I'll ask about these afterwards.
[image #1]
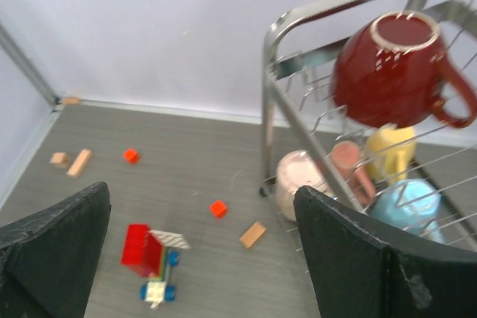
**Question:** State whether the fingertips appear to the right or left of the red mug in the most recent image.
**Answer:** left

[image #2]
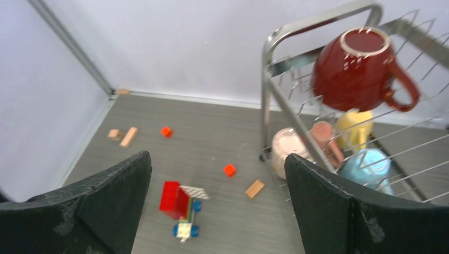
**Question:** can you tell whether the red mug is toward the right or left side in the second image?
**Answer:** right

